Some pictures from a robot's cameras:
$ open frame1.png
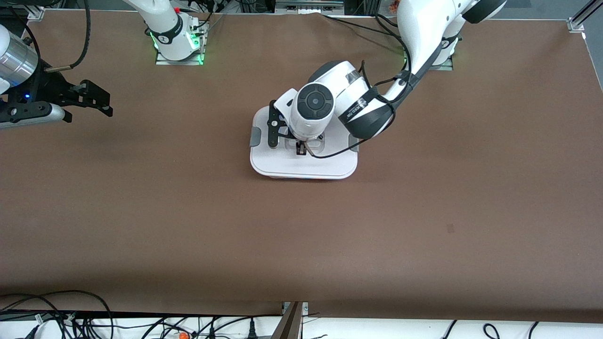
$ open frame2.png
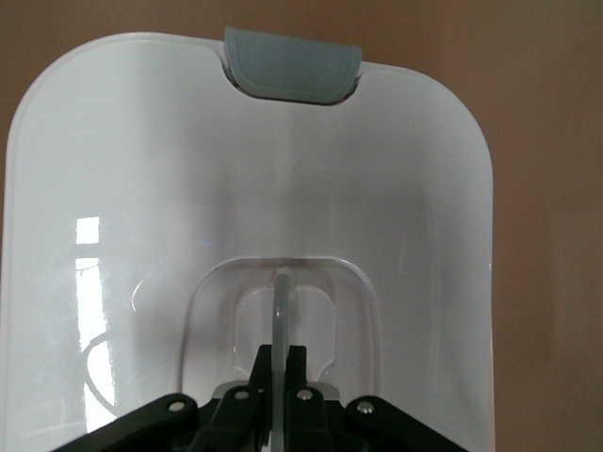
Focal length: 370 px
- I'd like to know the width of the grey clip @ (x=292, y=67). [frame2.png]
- 3.2 cm or so.
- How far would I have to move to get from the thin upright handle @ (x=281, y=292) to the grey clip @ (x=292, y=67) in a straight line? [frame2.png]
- About 11.9 cm apart.
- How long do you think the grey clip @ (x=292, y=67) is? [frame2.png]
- It measures roughly 7.0 cm.
